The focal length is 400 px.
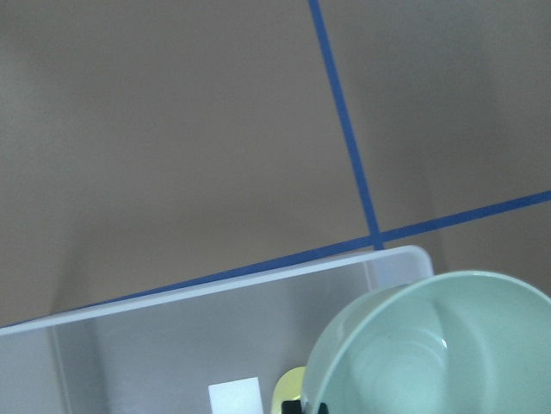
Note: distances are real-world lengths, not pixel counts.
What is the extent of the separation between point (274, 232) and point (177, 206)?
91 mm

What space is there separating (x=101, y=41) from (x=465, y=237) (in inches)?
15.34

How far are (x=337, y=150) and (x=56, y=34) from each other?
0.914ft

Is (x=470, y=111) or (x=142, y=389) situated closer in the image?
(x=142, y=389)

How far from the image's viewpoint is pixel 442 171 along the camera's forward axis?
39.1cm

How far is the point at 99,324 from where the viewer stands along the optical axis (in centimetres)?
35.2

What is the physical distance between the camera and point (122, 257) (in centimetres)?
35.8

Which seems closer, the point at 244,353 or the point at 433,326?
the point at 433,326

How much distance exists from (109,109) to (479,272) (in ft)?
1.070

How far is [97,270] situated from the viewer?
0.356 meters

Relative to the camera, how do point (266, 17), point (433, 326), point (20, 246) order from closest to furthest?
point (433, 326) → point (20, 246) → point (266, 17)

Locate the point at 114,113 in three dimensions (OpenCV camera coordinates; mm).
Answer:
(-147, -87, 364)

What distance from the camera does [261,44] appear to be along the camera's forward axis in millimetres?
380

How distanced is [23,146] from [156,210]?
0.426 ft

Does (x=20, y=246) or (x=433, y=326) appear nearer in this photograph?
(x=433, y=326)

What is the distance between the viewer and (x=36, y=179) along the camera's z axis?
35.5cm

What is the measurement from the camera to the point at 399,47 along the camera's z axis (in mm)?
393

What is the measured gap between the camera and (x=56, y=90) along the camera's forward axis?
0.361 metres

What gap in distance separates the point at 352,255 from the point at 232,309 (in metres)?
0.121

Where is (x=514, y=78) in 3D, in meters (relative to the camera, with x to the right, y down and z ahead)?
(0.241, -0.132, 0.403)

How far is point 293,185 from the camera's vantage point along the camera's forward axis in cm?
37.6

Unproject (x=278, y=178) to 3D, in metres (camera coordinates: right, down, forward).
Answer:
(0.002, -0.028, 0.375)

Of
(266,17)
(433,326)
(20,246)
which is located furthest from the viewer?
(266,17)
